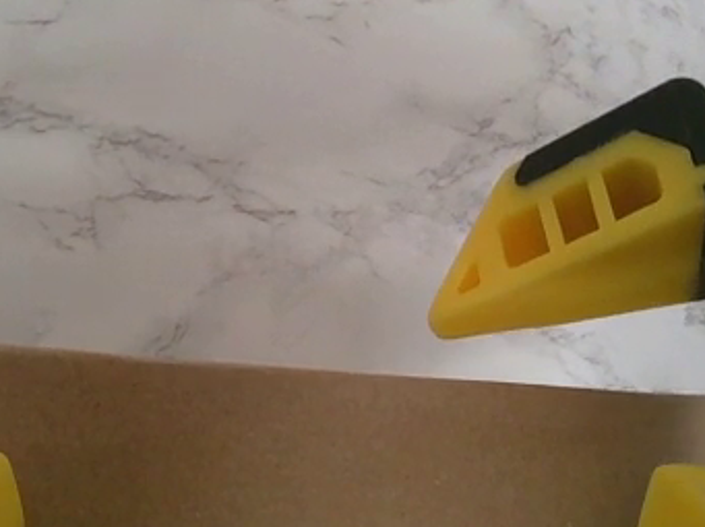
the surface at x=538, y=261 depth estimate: 6.4 inches
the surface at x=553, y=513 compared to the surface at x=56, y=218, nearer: the surface at x=553, y=513
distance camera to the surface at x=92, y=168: 11.5 inches
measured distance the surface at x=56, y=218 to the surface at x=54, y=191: 0.4 inches
